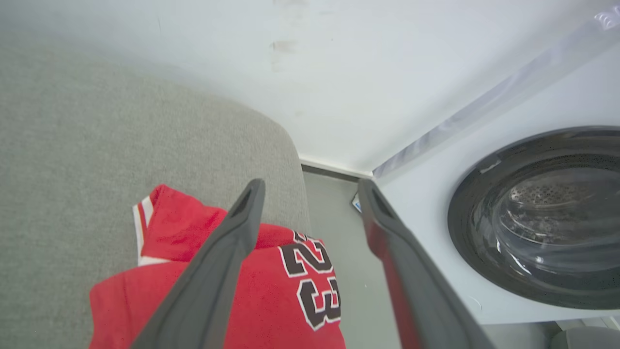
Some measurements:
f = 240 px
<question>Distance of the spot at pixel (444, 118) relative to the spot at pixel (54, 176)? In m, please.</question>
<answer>That's roughly 0.689 m.</answer>
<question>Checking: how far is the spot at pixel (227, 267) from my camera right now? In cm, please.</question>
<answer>Close to 6.7 cm.</answer>
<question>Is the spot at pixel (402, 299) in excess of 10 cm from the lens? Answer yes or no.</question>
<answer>no</answer>
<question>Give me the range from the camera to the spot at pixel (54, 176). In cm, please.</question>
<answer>17.6 cm from the camera.</answer>
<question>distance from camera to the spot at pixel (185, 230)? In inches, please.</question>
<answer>7.5 in, roughly.</answer>
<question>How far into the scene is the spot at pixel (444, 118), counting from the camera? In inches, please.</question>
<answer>I'd say 23.0 in.</answer>
